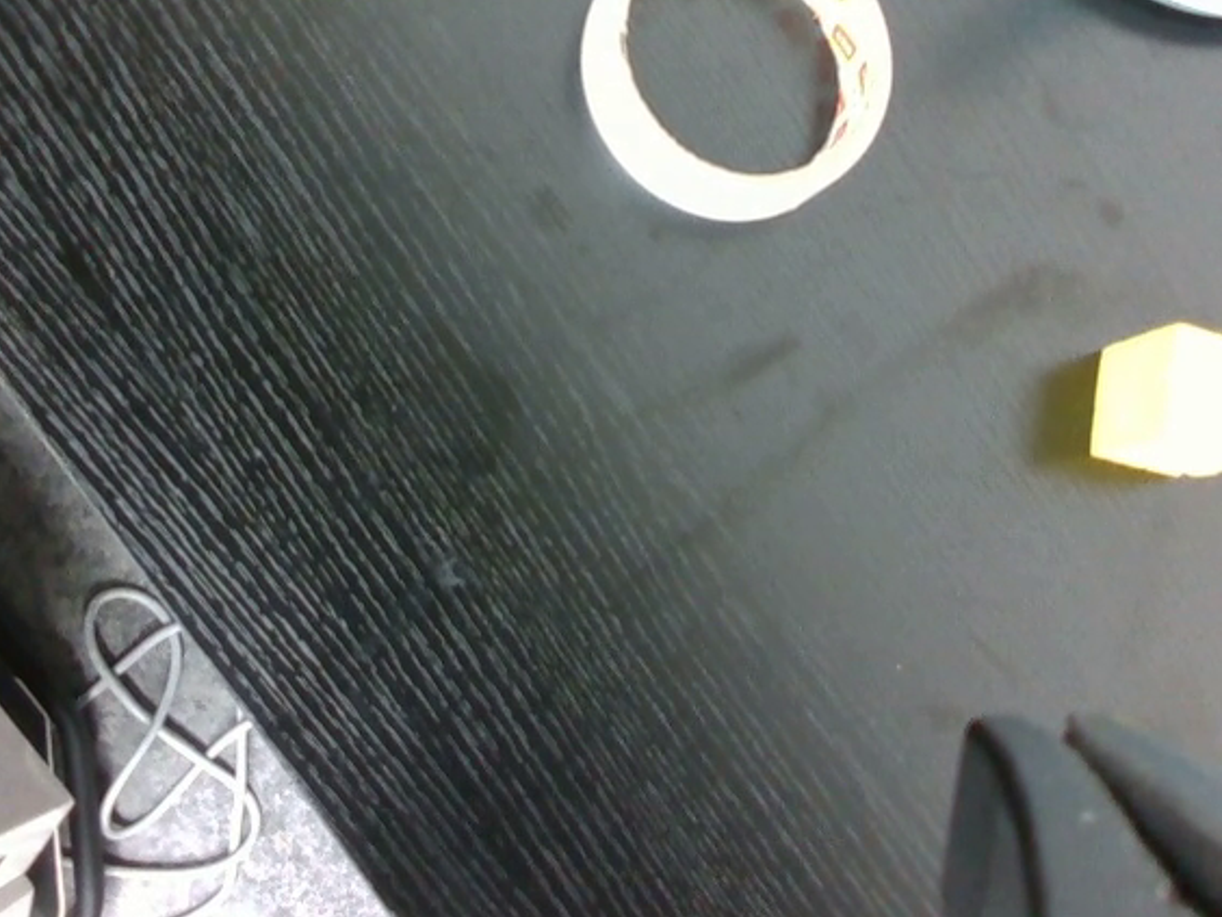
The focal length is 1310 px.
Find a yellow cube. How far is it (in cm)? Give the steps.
Location: (1164, 380)
Edge pixels: (1160, 328), (1160, 473)
Apparent span = 473 - 328 = 145 px
Actual span ≈ 5.1 cm
Distance from the camera = focal length × actual span / apparent span = 1310 × 5.1 / 145 = 46.1 cm
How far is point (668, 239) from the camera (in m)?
0.421
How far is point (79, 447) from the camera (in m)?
0.366
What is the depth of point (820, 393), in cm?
42.8
